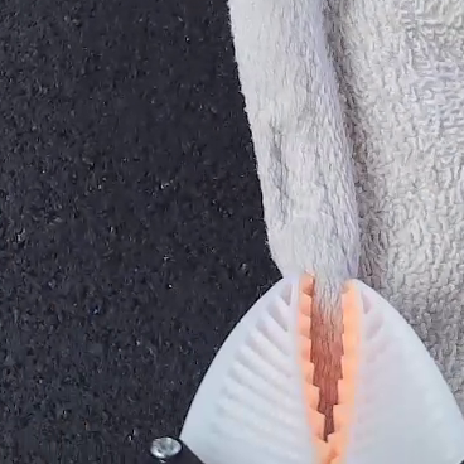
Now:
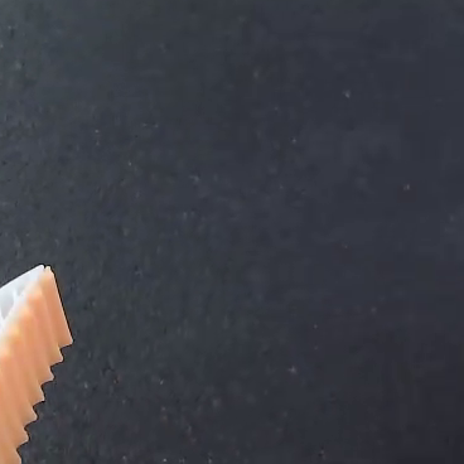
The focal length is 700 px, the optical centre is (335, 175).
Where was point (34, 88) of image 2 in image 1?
out of view
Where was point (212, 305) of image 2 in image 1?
out of view
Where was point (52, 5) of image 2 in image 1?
out of view
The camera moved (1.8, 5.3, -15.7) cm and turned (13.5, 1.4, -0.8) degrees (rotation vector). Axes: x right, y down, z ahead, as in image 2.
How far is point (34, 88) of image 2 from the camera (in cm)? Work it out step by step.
Match in image 1: out of view, so can't triangulate
Estimated depth ≈ 27.1 cm
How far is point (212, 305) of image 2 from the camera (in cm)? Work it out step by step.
Match in image 1: out of view, so can't triangulate
Estimated depth ≈ 23.3 cm
